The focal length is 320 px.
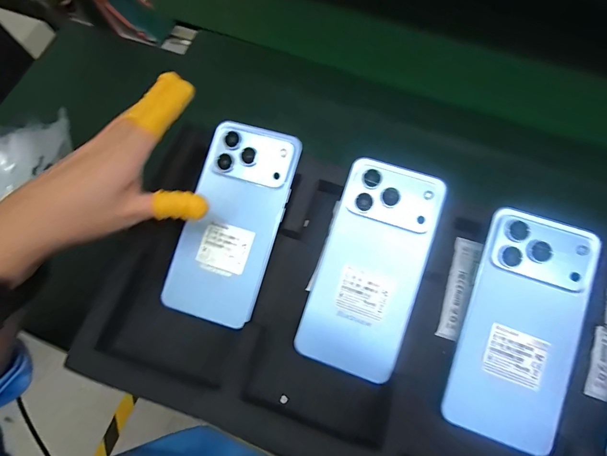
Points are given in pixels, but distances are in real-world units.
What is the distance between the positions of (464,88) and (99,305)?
0.500m

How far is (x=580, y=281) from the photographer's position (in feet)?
0.760

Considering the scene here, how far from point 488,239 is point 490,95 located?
29.6 centimetres

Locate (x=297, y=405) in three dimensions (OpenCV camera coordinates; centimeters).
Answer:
(-0.4, 13.4, 24.1)

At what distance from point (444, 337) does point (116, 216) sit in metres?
0.260

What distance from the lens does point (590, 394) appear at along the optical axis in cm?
23.4

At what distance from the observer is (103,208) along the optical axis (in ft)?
0.707

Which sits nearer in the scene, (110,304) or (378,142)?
(110,304)

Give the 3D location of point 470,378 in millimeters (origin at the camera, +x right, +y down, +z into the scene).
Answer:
(119, 108, 228)

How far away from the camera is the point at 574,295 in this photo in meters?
0.231

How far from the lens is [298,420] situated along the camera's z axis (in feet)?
0.782

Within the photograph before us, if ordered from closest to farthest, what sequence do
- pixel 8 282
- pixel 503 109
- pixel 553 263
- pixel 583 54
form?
pixel 8 282 → pixel 553 263 → pixel 503 109 → pixel 583 54

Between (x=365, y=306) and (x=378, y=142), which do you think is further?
(x=378, y=142)

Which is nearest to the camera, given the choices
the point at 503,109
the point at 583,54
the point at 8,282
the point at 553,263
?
the point at 8,282

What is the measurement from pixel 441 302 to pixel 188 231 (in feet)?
0.710

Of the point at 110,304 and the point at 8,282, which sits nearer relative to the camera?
the point at 8,282

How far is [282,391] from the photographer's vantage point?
0.245 m

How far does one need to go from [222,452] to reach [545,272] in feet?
1.005

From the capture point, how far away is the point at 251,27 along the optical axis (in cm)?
69.2

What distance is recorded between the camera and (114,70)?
1.384 ft

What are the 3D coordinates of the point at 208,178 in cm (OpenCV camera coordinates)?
(-8.1, -4.2, 27.2)

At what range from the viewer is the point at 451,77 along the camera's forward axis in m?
0.447

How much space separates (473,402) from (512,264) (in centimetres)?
10.2
